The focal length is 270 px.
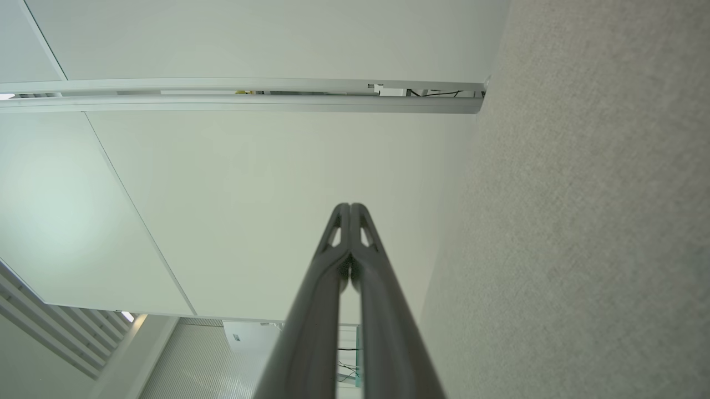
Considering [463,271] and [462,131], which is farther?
[462,131]

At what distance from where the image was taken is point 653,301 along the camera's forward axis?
121 mm

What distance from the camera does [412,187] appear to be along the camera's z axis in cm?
76.9

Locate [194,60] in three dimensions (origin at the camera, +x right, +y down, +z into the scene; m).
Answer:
(-0.351, -0.303, 0.597)

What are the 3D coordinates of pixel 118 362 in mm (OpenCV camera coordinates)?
(-1966, 1396, 2191)

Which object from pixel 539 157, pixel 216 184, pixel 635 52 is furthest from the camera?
pixel 216 184

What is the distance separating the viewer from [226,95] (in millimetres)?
646

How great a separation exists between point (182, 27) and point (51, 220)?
2.800 feet

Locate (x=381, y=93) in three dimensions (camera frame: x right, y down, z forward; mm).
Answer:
(66, -239, 633)

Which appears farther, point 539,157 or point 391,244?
point 391,244

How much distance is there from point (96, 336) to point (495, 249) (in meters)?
3.035

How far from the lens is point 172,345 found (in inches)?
105.08

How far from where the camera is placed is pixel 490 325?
28.2 cm

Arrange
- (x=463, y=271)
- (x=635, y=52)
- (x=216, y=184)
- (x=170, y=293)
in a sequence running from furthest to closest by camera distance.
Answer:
(x=170, y=293), (x=216, y=184), (x=463, y=271), (x=635, y=52)

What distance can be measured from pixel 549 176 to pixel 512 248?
0.079 meters

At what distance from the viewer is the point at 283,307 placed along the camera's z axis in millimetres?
1098

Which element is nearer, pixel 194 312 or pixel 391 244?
pixel 391 244

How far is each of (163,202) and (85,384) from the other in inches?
95.70

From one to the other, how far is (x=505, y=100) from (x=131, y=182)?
3.122 ft

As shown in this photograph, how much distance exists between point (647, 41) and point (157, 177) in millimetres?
952

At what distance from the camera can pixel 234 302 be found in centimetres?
109.2

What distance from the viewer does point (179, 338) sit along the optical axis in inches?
106.92

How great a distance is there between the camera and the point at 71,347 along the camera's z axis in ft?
6.280
